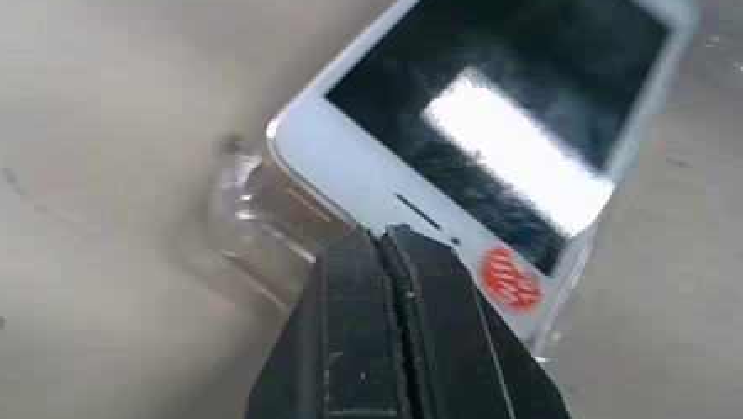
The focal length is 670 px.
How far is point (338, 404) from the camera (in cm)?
6.1
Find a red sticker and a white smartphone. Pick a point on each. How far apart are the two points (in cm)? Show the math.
Red sticker: at (515, 288), depth ≈ 11.0 cm
White smartphone: at (481, 120), depth ≈ 12.7 cm
Difference in the image plane ≈ 3.1 cm
Depth difference = 12.7 − 11.0 = 1.7 cm
Straight-line distance = √(difference in the image plane² + depth difference²) = √(3.1² + 1.7²) = 3.5 cm
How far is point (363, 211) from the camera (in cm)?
10.6
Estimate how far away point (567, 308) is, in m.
0.12
